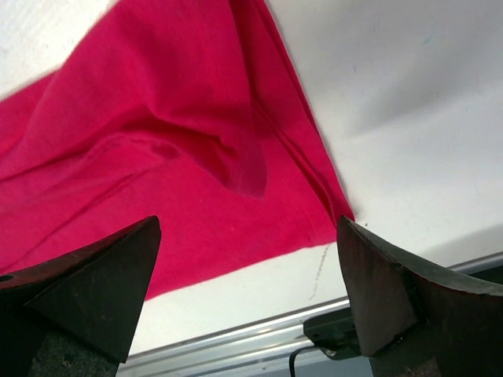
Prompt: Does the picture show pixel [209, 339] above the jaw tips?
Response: no

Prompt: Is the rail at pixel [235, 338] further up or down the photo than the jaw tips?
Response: down

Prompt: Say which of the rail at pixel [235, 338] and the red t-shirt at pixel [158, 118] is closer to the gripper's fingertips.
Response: red t-shirt

